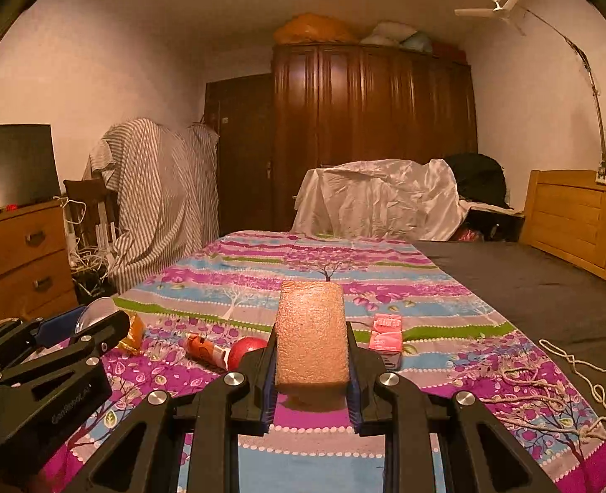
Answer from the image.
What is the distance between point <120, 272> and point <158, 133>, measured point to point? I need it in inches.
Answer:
38.1 inches
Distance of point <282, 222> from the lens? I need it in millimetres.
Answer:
2219 millimetres
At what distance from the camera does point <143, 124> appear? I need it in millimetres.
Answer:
1309 millimetres
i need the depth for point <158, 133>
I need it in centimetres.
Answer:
141.8 centimetres
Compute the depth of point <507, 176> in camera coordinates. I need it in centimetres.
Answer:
148.7 centimetres
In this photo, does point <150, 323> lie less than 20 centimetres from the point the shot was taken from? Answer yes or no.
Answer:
No
